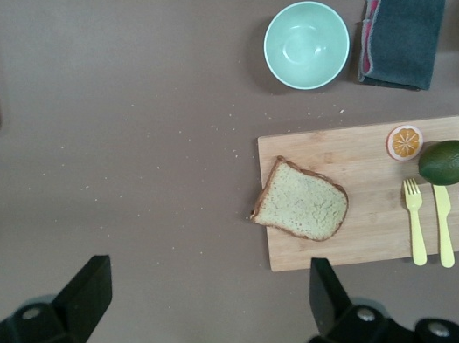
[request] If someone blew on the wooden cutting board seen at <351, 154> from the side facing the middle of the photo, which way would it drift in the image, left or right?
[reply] Right.
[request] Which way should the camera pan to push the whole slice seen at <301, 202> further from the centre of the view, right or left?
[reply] Left.
